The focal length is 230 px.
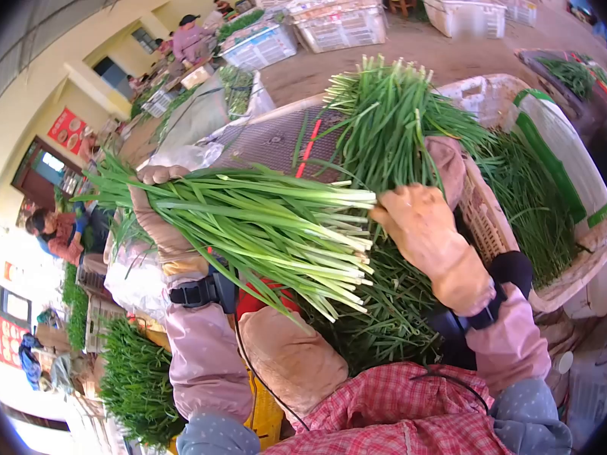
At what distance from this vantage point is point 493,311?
0.188m

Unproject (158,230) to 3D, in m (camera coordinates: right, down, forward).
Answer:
(-0.193, 0.004, 0.268)

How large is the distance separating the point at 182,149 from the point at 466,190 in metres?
0.987

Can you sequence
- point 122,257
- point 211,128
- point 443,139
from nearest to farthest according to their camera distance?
point 443,139 → point 122,257 → point 211,128

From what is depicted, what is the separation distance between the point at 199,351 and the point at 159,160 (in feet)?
2.389

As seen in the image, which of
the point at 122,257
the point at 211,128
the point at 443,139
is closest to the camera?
the point at 443,139

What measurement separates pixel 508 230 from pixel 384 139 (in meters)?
0.336

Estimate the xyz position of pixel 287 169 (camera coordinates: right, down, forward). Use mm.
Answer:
(-42, -153, 604)

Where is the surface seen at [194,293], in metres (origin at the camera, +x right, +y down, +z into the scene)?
(-0.144, 0.087, 0.275)

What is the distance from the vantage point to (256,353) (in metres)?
0.388

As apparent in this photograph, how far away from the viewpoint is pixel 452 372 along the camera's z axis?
293 millimetres

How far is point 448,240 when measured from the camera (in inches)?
8.61

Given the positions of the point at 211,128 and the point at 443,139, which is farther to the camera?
the point at 211,128

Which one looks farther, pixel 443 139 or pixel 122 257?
pixel 122 257

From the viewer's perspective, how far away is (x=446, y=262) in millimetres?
218

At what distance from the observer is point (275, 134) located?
0.684 metres

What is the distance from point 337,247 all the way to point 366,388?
0.256m

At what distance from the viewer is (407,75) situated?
45.7 cm

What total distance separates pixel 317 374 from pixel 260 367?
0.360 feet

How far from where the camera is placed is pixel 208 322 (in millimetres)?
274

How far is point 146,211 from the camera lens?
0.257 metres

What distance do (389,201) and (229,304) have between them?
251mm
